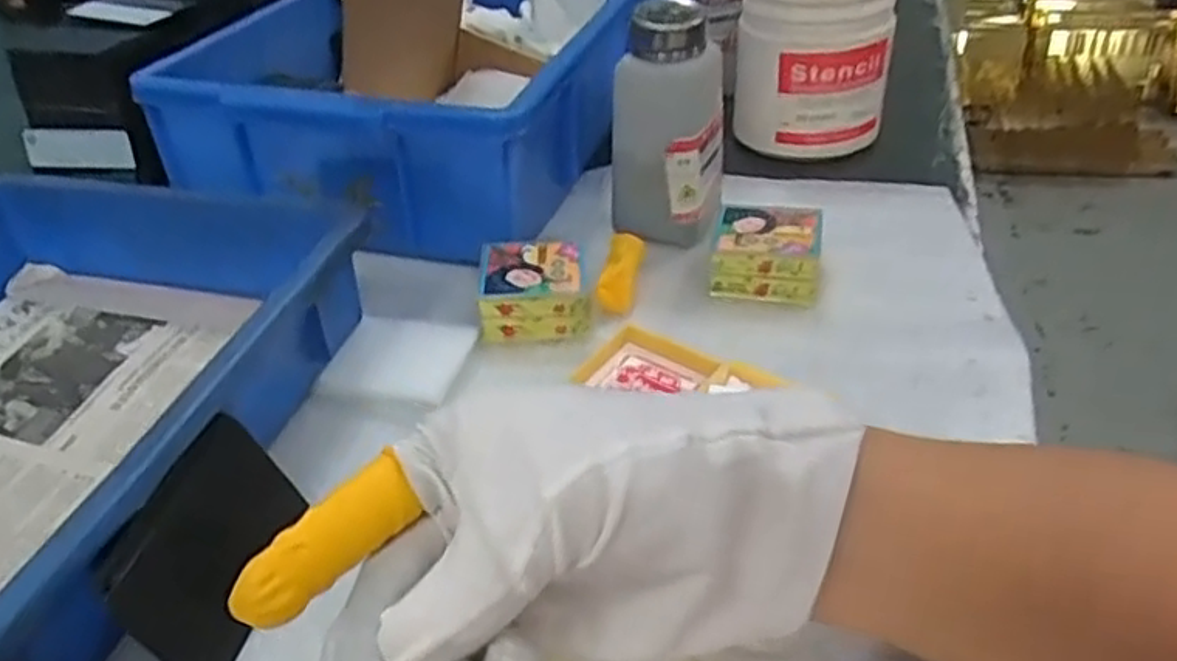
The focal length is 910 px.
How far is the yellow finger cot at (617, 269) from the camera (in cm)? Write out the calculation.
Endpoints: (632, 234), (609, 316)
True span ≈ 4.6 cm
Span in the image = √((632 - 609)² + (316 - 234)²) = 85 px
Depth = focal length × true span / span in the image = 910 × 4.6 / 85 = 49.2 cm
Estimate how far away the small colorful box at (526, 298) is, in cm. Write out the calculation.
Endpoints: (478, 297), (588, 297)
True span ≈ 5.8 cm
Span in the image = 588 - 478 = 110 px
Depth = focal length × true span / span in the image = 910 × 5.8 / 110 = 48.0 cm
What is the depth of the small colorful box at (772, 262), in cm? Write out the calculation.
Endpoints: (711, 256), (820, 256)
True span ≈ 5.9 cm
Span in the image = 820 - 711 = 109 px
Depth = focal length × true span / span in the image = 910 × 5.9 / 109 = 49.3 cm
